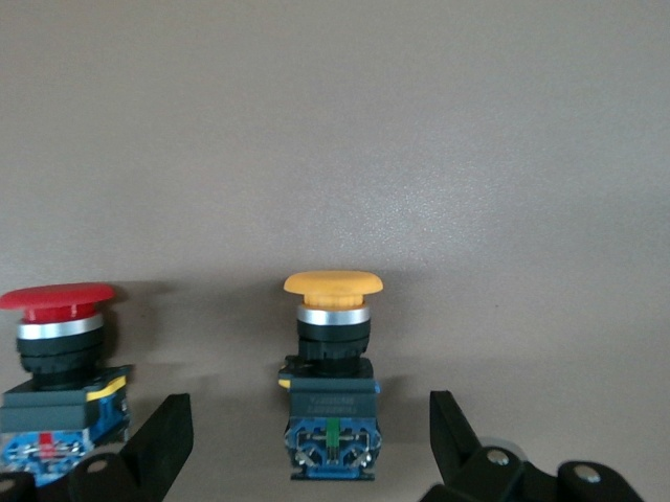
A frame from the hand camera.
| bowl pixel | Not in view. |
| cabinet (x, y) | Not found. |
